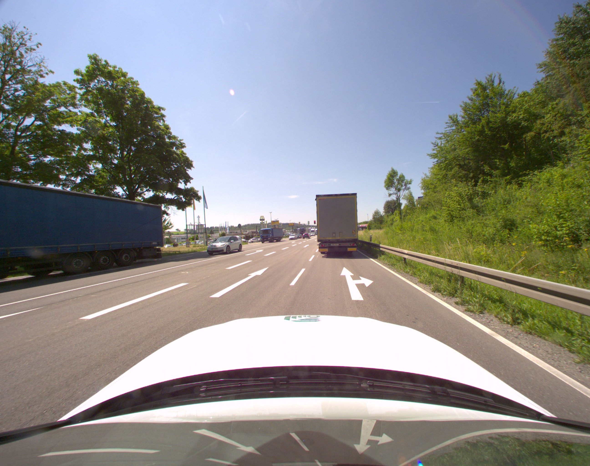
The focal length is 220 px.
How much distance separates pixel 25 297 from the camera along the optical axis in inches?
249

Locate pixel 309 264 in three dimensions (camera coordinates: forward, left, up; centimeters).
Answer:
(1084, -50, -161)

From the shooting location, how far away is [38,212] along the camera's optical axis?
9504 millimetres

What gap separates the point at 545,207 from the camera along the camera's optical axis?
884cm

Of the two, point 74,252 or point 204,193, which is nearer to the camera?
point 74,252

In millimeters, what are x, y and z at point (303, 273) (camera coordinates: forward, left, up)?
(8378, -183, -1578)

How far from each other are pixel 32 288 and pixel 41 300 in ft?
9.52

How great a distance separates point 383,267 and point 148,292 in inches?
337

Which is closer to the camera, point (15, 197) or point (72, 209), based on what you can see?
point (15, 197)

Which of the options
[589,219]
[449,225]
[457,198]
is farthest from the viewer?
[457,198]

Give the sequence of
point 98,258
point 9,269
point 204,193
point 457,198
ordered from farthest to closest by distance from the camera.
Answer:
point 204,193, point 457,198, point 98,258, point 9,269

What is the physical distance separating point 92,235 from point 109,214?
149 centimetres

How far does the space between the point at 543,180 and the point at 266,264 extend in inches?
658

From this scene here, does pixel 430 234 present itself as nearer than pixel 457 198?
Yes

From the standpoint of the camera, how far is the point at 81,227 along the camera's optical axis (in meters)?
11.1

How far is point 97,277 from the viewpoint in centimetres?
935

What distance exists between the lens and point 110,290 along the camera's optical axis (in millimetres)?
6606

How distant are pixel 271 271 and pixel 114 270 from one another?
900cm

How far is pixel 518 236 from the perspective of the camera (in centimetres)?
894

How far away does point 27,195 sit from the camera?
30.1 feet

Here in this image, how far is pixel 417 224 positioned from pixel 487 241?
1537 centimetres

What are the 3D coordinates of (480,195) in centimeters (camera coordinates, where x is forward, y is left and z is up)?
(1628, -1335, 265)

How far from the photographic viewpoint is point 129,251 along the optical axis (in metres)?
13.9
